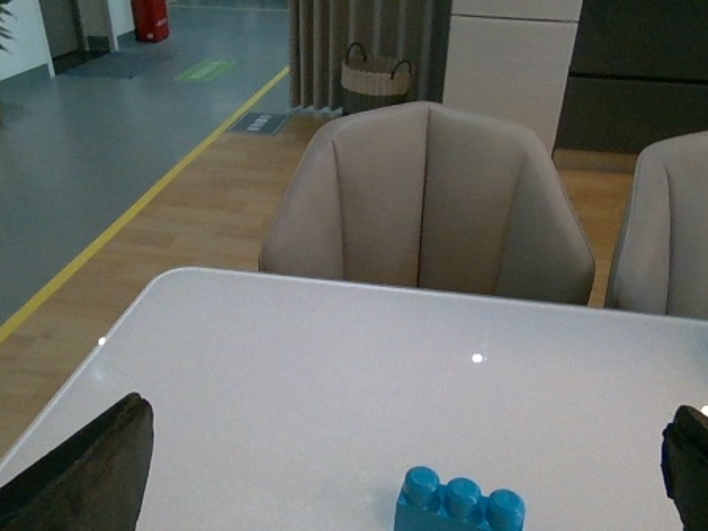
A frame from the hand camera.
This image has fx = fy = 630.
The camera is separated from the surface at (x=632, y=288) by 82.0 cm.
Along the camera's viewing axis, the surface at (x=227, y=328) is 74.5 cm out.
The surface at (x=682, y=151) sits 80.2 cm from the camera.
